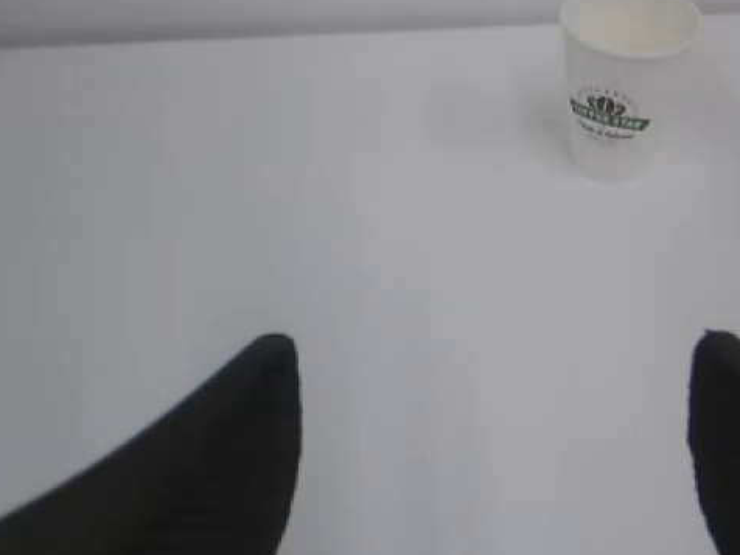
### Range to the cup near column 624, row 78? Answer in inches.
19 in

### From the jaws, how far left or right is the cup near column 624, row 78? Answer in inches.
right: 3 in

